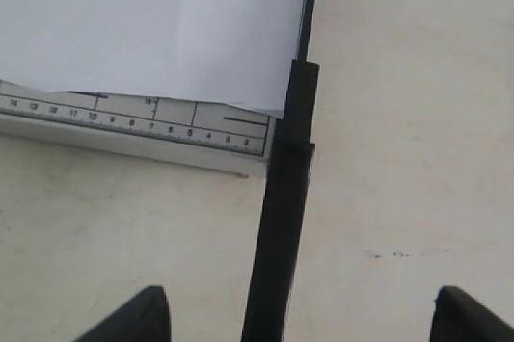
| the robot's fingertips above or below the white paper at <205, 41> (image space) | Below |
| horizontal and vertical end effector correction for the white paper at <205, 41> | Left by 5.2 cm, then up by 6.0 cm |
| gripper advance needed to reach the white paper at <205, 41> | 17.5 cm |
